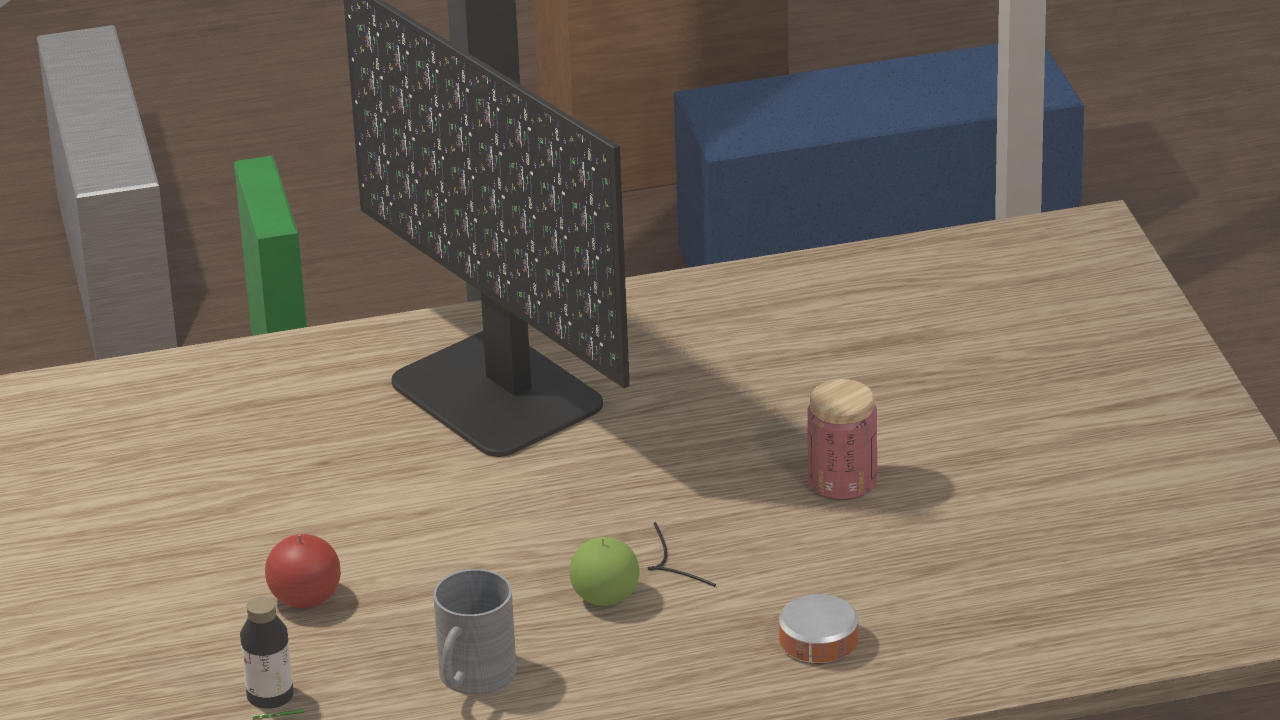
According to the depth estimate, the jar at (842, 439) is 4.66m from the camera.
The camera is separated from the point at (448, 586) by 4.45m.
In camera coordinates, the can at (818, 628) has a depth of 4.46m.
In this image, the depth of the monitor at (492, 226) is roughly 4.77m.
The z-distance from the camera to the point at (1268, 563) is 4.59m.
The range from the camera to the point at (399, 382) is 4.93m.
